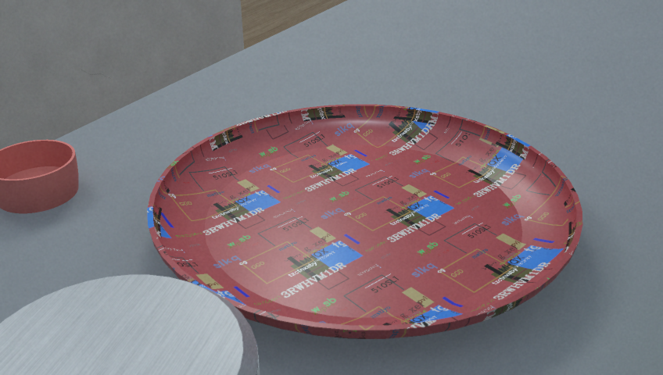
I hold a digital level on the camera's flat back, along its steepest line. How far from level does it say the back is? roughly 60 degrees
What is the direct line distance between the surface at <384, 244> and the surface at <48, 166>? roughly 7.1 inches
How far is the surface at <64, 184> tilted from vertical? roughly 5 degrees
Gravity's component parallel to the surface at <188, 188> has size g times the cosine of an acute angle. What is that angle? roughly 64 degrees
